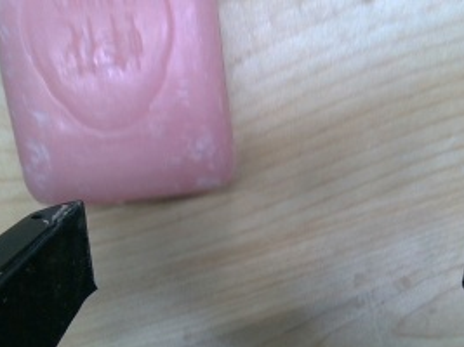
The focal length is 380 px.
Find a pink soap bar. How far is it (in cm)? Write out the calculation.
Location: (113, 94)
Edge pixels: (8, 106), (224, 82)
Apparent size = √((224 − 8)² + (106 − 82)²) = 217 px
True size ≈ 5.0 cm
Depth = focal length × true size / apparent size = 380 × 5.0 / 217 = 8.8 cm
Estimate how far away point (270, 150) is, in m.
0.118
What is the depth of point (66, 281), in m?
0.078
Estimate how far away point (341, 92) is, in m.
0.116
